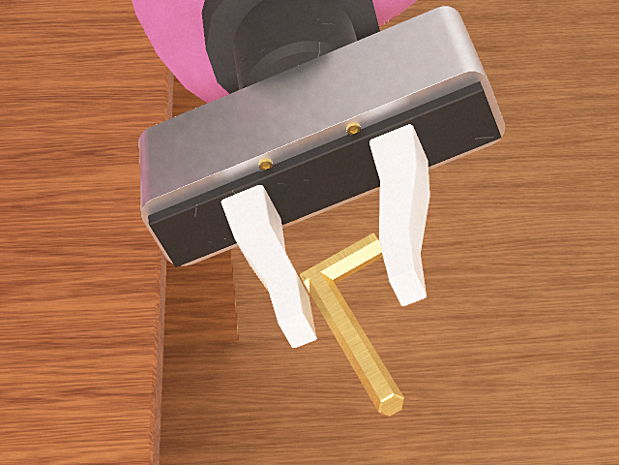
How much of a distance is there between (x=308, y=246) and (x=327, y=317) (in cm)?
131.9

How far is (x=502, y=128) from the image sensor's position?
0.482 metres

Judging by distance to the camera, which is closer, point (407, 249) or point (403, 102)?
point (407, 249)

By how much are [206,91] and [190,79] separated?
0.012 meters

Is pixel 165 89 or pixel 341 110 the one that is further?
pixel 165 89

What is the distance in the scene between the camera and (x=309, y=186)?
48.0 cm

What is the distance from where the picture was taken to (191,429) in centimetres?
153.8

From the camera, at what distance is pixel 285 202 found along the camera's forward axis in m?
0.484

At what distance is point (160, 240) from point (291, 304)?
0.262 feet

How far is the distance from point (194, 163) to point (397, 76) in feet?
0.263

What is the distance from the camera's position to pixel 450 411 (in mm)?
1550

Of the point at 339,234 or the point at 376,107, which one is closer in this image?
the point at 376,107

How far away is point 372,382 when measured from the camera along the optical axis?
1.287 feet

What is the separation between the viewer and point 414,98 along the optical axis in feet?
1.542

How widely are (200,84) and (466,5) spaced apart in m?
1.555

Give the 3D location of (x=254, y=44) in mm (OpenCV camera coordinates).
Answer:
(-21, -74, 523)

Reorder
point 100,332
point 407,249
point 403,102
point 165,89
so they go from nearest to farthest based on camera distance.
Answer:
point 407,249, point 403,102, point 100,332, point 165,89

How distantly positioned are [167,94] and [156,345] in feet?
0.685

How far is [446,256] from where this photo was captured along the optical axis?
1726mm

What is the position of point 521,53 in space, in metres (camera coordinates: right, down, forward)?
(0.322, -0.270, 2.023)

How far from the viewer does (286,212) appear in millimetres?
486

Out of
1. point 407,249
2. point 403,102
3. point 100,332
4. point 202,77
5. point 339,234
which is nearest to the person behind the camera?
point 407,249

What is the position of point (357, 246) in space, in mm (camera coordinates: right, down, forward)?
(16, 5, 440)
